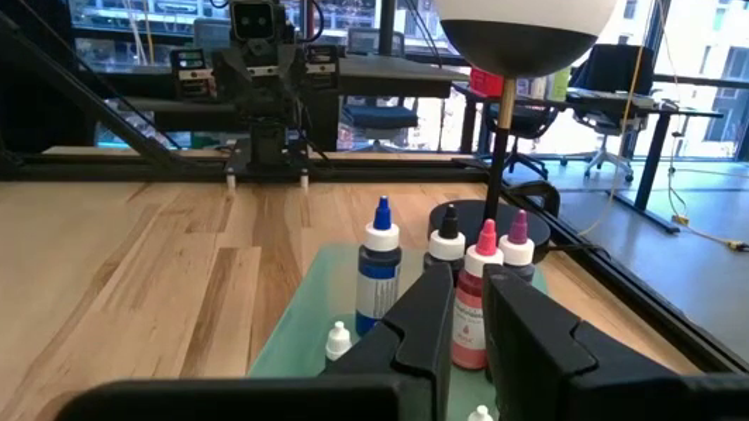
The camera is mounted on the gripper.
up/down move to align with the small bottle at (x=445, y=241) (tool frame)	down 0.094 m
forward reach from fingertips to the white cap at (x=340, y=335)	0.168 m
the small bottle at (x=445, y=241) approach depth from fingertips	0.220 m
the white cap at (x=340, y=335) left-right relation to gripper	left
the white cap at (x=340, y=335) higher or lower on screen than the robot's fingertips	lower
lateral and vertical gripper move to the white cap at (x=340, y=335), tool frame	left 0.071 m and down 0.141 m
